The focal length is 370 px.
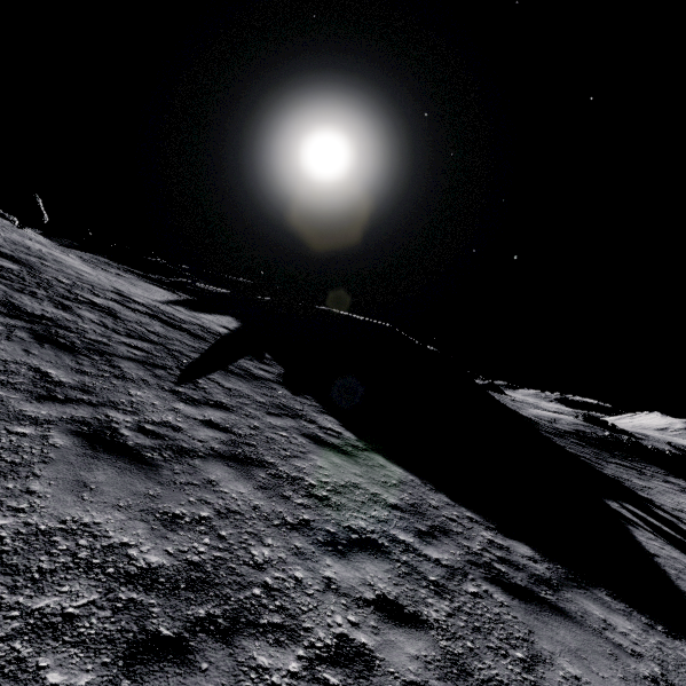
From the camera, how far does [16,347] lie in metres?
6.48

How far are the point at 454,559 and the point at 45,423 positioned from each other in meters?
5.81

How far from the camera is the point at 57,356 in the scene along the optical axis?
6.80 meters

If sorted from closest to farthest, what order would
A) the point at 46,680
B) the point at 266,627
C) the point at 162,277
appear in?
the point at 46,680, the point at 266,627, the point at 162,277

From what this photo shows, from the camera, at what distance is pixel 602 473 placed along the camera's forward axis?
19.7 meters

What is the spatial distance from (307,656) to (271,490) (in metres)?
2.37

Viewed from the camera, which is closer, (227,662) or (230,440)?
(227,662)

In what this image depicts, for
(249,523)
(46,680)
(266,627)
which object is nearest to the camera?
(46,680)

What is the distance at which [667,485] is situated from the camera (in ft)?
82.4

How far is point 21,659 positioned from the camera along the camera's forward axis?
223 centimetres

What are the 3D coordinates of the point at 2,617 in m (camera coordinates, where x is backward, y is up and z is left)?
(-2.40, -1.80, 2.22)

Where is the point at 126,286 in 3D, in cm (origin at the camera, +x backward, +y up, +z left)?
(-1871, 284, 1108)

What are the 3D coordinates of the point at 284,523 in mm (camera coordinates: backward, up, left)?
(-4552, -2248, 726)

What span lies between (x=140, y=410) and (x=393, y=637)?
15.9 feet

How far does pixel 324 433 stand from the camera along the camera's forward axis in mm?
8489

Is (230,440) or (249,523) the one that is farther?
(230,440)

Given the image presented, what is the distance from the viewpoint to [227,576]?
11.2 feet

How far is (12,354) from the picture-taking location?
615 cm

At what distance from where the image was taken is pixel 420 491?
7.31 metres

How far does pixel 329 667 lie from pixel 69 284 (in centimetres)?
1544

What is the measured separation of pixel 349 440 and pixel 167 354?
5321 millimetres

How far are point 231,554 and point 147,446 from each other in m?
2.18

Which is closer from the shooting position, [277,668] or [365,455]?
[277,668]
